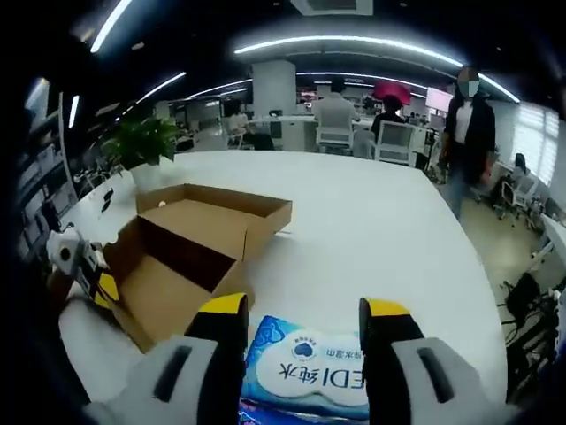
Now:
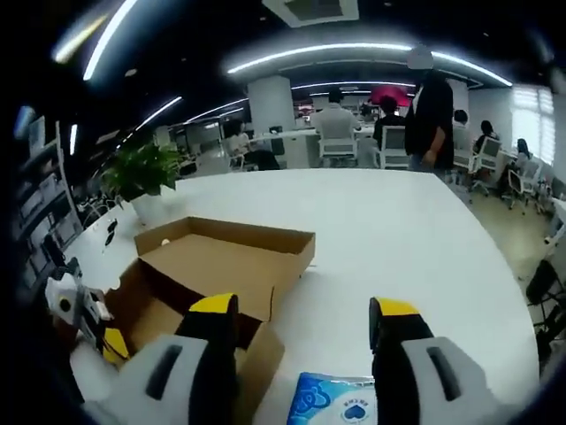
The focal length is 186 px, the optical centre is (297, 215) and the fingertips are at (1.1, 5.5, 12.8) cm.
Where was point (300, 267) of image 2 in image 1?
[274, 225]
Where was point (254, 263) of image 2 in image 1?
[237, 222]
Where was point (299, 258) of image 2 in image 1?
[274, 218]
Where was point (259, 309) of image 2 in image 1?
[235, 251]
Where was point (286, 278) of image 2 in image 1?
[260, 228]
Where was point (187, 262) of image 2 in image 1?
[181, 219]
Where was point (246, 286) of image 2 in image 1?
[228, 237]
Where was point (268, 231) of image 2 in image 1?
[249, 197]
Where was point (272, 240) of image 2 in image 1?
[253, 204]
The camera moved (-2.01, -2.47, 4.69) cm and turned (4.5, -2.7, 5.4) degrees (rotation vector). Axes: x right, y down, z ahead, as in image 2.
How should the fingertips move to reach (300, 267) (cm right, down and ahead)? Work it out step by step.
Same point in image 1: (274, 225)
Lens distortion: small
With the camera's turn undone = (274, 225) rotated by (-4.5, 2.7, -5.4) degrees = (284, 241)
Shift in y = 241 − 267 = -26 px
Pixels from centre = 241 − 215 = 26 px
Depth = (focal length × move down − pixels from centre × move ahead) / shift = (186 × (-2.47) − 26 × 4.69) / (-26) = (-459.42 − 121.94) / (-26) = -581.36 / (-26) = 22.4 cm
Right of the camera ≈ 0.4 cm
Down from the camera ≈ 6.4 cm
From the fingertips = (right, down, depth) − fingertips = (0.4, 6.4, 22.4) − (1.1, 5.5, 12.8) = (-0.7, 0.9, 9.6) cm
Between the fingers? no
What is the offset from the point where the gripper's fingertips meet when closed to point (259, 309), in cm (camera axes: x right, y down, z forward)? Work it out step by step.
Same point in image 1: (235, 251)
Lens distortion: too large to triangulate
Depth by eye ≈ 16.2 cm
Right of the camera ≈ -3.7 cm
Down from the camera ≈ 9.1 cm
From the fingertips = (right, down, depth) − fingertips = (-3.7, 9.1, 16.2) − (1.1, 5.5, 12.8) = (-4.8, 3.6, 3.4) cm
Between the fingers? no
